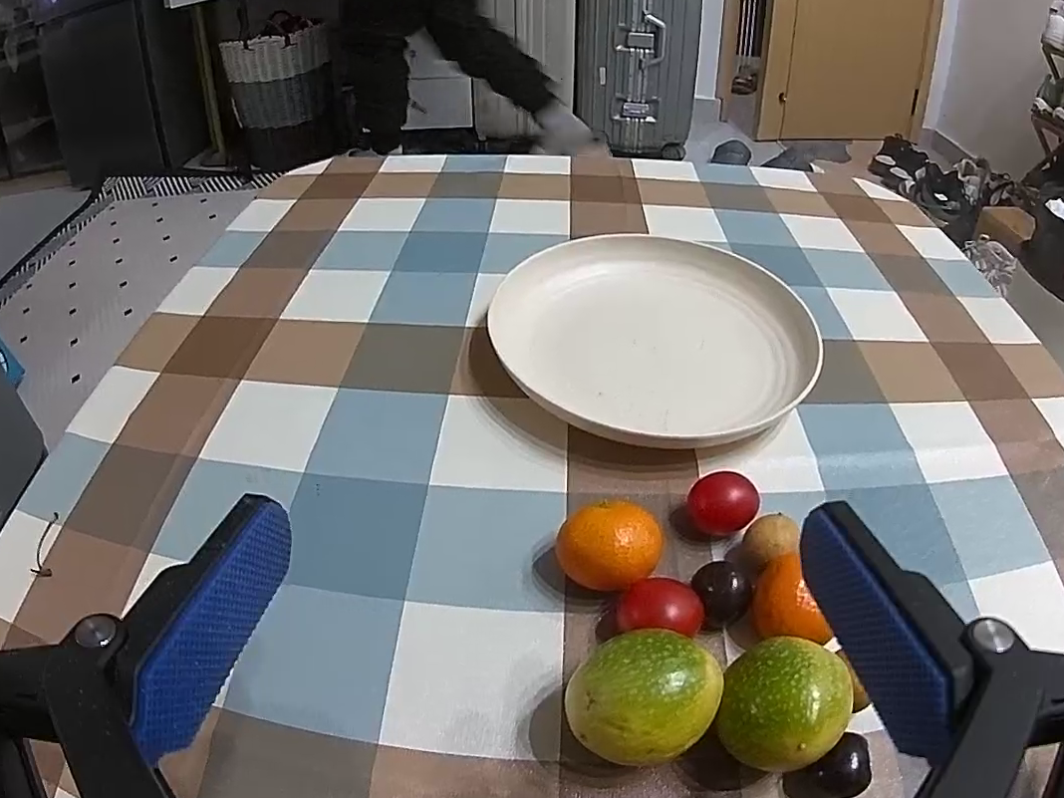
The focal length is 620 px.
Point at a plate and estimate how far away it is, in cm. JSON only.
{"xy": [647, 340], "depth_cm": 37.5}
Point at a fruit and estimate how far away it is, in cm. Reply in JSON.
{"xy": [647, 694], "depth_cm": 15.9}
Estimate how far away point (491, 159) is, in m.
0.63
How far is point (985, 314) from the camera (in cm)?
41.5
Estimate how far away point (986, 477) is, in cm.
27.9
